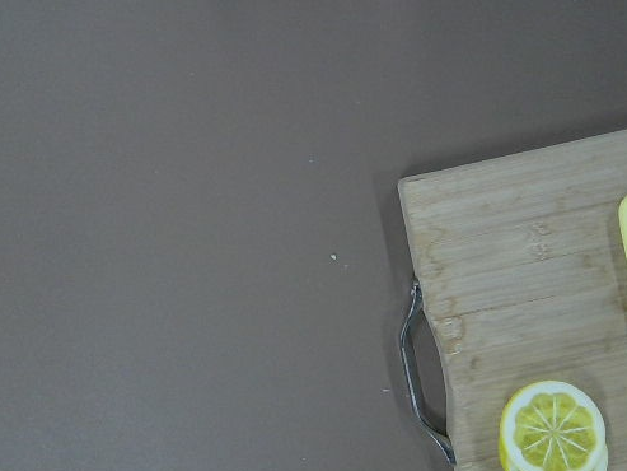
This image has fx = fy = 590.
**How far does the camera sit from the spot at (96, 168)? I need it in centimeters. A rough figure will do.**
I'd estimate 35 centimeters.

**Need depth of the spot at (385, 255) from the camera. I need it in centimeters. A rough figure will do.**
Roughly 36 centimeters.

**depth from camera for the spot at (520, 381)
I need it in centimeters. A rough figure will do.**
Maybe 35 centimeters.

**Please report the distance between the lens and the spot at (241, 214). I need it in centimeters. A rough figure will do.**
I'd say 35 centimeters.

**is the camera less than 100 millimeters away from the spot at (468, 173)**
No

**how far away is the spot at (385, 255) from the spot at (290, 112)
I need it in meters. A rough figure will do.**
I get 0.10 meters.

